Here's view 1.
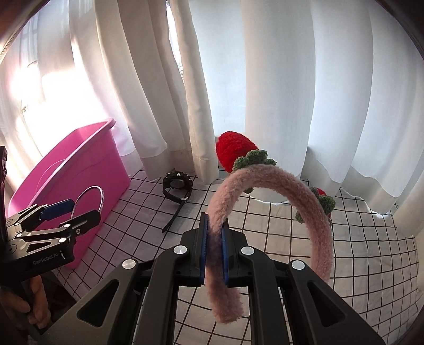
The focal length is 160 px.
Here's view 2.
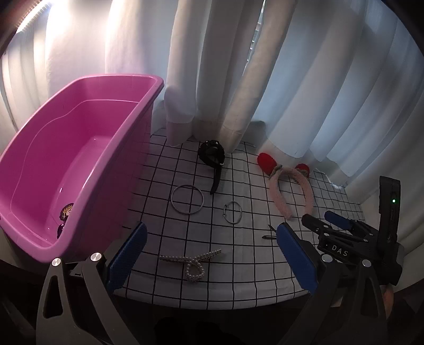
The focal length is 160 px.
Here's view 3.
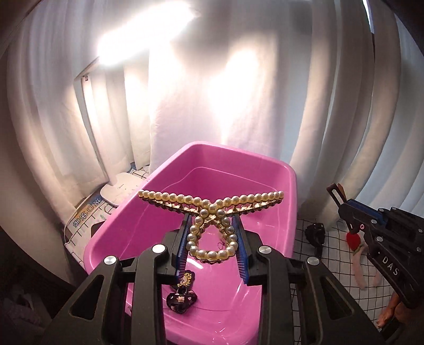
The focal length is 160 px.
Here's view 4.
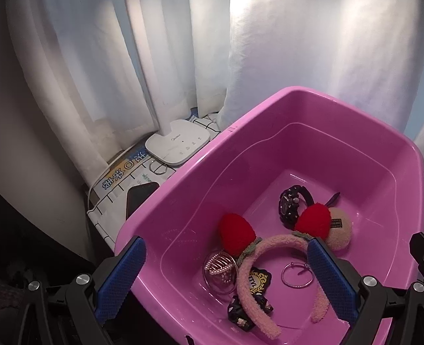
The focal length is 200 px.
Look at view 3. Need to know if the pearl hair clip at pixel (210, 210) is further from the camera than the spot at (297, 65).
no

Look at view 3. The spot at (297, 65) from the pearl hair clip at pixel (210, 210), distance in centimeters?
31.2

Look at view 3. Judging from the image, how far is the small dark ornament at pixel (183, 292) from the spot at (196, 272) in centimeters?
7.2

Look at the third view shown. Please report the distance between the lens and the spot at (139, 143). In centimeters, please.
52.0

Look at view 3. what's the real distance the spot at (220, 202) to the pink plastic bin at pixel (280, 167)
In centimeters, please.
26.1

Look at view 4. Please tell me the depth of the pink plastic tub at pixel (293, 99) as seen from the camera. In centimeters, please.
29.1

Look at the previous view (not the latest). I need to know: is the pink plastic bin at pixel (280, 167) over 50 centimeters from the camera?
no

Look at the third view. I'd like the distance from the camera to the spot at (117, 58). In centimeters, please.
31.0

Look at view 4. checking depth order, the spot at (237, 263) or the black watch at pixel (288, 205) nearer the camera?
spot at (237, 263)

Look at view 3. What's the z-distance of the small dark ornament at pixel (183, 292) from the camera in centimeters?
25.0

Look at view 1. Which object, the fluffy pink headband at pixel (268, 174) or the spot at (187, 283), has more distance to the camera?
fluffy pink headband at pixel (268, 174)

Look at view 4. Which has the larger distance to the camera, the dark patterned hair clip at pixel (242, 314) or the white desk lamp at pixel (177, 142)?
white desk lamp

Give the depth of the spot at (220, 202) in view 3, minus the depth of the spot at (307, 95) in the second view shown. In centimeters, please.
-18.1

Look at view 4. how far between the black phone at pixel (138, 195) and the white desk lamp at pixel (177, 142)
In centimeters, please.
16.4

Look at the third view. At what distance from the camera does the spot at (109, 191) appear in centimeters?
47.6

